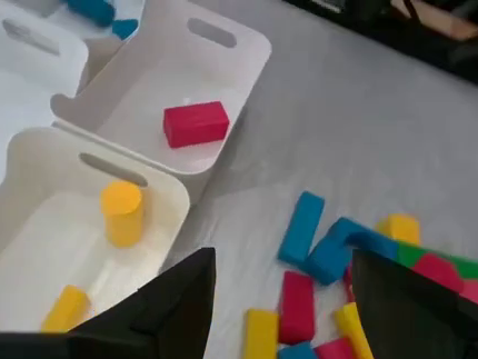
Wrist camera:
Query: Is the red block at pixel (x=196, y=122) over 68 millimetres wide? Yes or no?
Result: No.
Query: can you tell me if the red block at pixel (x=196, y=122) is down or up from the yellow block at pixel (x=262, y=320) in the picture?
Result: up
